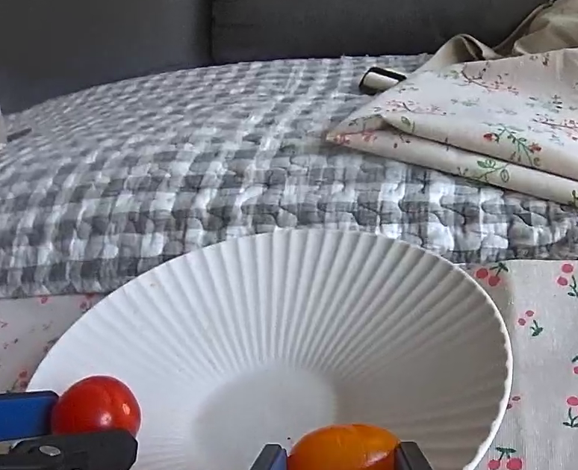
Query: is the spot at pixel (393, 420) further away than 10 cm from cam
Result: Yep.
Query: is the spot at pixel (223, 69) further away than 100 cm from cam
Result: Nope.
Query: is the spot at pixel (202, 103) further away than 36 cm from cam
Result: Yep.
